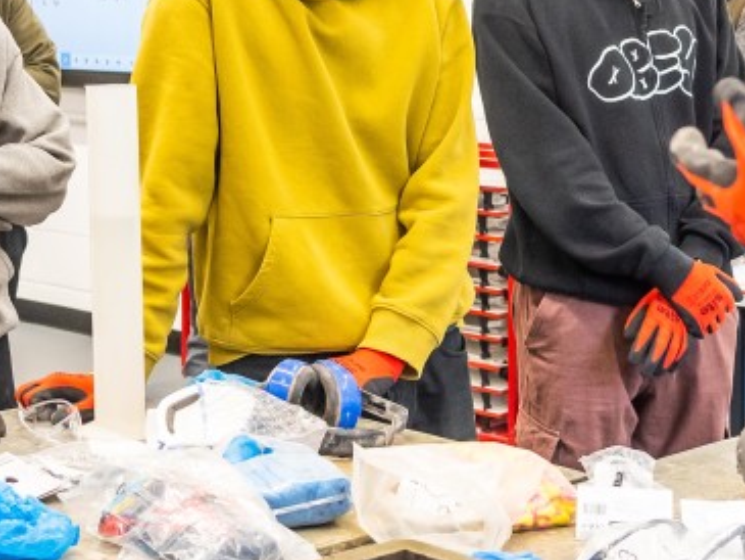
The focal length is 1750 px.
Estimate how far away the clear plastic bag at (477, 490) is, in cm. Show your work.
Edge pixels: (351, 496), (575, 496)
Physical size ≈ 23.4 cm
Apparent size = 575 − 351 = 224 px
Depth = focal length × physical size / apparent size = 1750 × 23.4 / 224 = 182.8 cm
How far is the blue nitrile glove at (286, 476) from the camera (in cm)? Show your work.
Edge pixels: (242, 434), (324, 527)
Physical size ≈ 13.2 cm
Apparent size = √((324 − 242)² + (527 − 434)²) = 124 px
Depth = focal length × physical size / apparent size = 1750 × 13.2 / 124 = 186.3 cm
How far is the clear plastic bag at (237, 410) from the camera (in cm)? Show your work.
Edge pixels: (149, 411), (326, 428)
Physical size ≈ 21.2 cm
Apparent size = √((326 − 149)² + (428 − 411)²) = 178 px
Depth = focal length × physical size / apparent size = 1750 × 21.2 / 178 = 208.4 cm
